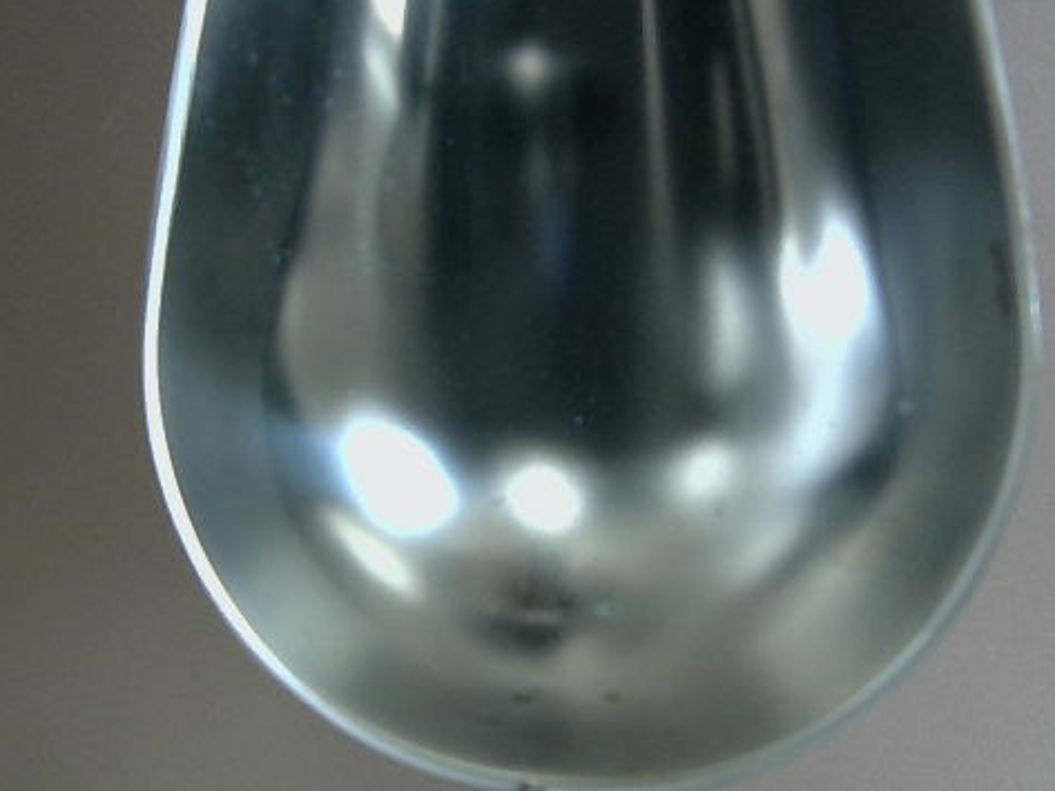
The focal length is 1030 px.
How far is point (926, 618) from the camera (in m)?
0.12
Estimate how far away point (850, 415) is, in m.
0.14
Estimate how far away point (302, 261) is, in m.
0.14
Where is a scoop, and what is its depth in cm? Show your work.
Pixel: (594, 313)
Edge pixels: (146, 347), (1036, 347)
Size in pixels = 1036 - 146 = 890 px
Physical size: about 11.7 cm
Depth = focal length * physical size / size in pixels = 1030 * 11.7 / 890 = 13.5 cm
